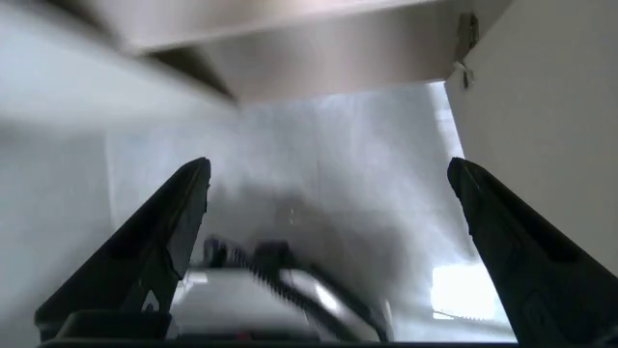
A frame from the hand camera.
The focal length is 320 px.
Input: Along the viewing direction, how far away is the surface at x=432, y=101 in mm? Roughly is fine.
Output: 681 mm
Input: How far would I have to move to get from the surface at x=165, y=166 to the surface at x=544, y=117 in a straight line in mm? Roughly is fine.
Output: 783 mm
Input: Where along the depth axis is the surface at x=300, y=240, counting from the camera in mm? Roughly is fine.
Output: 741 mm
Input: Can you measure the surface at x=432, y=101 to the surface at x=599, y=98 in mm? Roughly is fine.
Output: 465 mm
